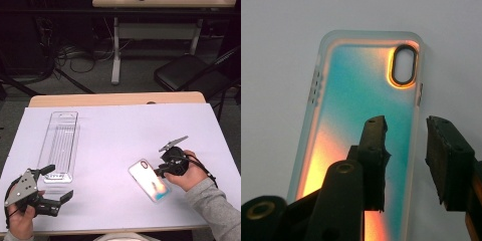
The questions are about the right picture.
Input: How far away from the viewer does pixel (474, 226) sit? Reply in plain English.
Output: The depth of pixel (474, 226) is 6.2 cm.
Input: How far away from the viewer does the phone case at (361, 114) sit? Reply in plain English.
Output: The depth of the phone case at (361, 114) is 15.0 cm.
Input: How far away from the viewer does pixel (445, 174) sit? Reply in plain English.
Output: The depth of pixel (445, 174) is 7.2 cm.
Input: How far away from the viewer does pixel (282, 167) sit? Reply in plain English.
Output: The depth of pixel (282, 167) is 15.5 cm.
Input: How far away from the viewer does pixel (439, 97) sit? Reply in plain English.
Output: The depth of pixel (439, 97) is 14.1 cm.
